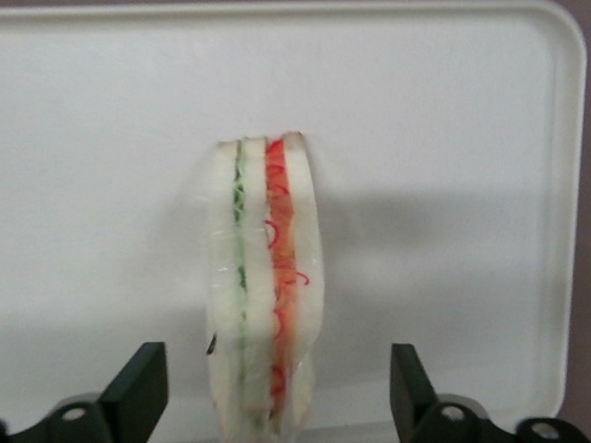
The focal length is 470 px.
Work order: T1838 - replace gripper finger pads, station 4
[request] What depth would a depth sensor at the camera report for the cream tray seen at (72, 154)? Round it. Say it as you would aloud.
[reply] Twenty-five centimetres
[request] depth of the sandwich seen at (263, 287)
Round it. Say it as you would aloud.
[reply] Twenty centimetres
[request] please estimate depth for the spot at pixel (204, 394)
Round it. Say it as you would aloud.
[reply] Twenty-eight centimetres
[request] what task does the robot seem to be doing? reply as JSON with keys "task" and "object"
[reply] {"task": "likely picking up or having just placed an item", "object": "wrapped sandwich"}
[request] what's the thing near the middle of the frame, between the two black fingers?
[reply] It's a sandwich in clear wrap, or a realistic model of one.
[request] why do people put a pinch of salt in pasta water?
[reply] It seasons the pasta as it cooks.
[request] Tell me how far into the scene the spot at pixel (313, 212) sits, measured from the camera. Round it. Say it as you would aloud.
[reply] Twenty-two centimetres
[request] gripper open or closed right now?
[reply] The gripper is open, with a wide gap between its fingers.
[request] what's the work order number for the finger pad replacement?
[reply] The work order number is T1838.
